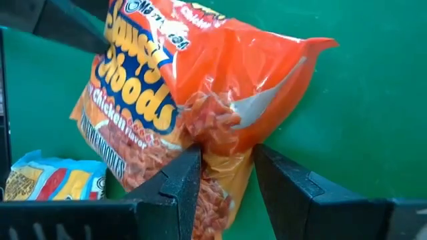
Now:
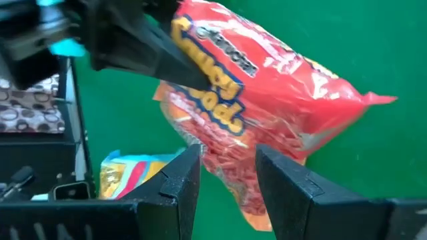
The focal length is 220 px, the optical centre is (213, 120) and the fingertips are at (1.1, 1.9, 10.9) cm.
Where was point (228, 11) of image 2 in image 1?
out of view
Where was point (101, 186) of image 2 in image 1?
[4, 197]
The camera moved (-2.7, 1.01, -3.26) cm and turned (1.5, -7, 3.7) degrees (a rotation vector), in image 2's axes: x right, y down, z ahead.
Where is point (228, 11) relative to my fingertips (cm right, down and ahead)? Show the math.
Match in image 1: out of view, so can't triangulate
Depth ≈ 13.9 cm
Right of the camera = (x − centre x) × depth ÷ focal length = (228 − 213) × 13.9 ÷ 220 = 0.9 cm
Down from the camera = (y − centre y) × depth ÷ focal length = (11 − 120) × 13.9 ÷ 220 = -6.9 cm
From the fingertips = (right, down, depth) − fingertips = (0.9, -6.9, 13.9) − (1.1, 1.9, 10.9) = (-0.2, -8.8, 3.0) cm
If I closed now, would that point be between the fingertips? no
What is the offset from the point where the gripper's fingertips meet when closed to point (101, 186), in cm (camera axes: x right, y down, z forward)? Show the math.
Match in image 1: (4, 197)
Lens distortion: small
Without the rotation = (4, 197) rotated by (-1.5, 7, -3.7) degrees = (53, 207)
Parallax in x = 53 − 101 = -48 px
Pixels from centre = 53 − 213 = -160 px
Depth = (focal length × move right − pixels from centre × move ahead) ÷ parallax = (220 × (-2.7) − (-160) × (-3.26)) ÷ (-48) = (-594 − 521.6) ÷ (-48) = -1115.6 ÷ (-48) = 23.2 cm
Right of the camera ≈ -12.0 cm
Down from the camera ≈ 7.0 cm
From the fingertips = (right, down, depth) − fingertips = (-12.0, 7.0, 23.2) − (1.1, 1.9, 10.9) = (-13.1, 5.1, 12.3) cm
If I closed now, would that point be between the fingertips? no
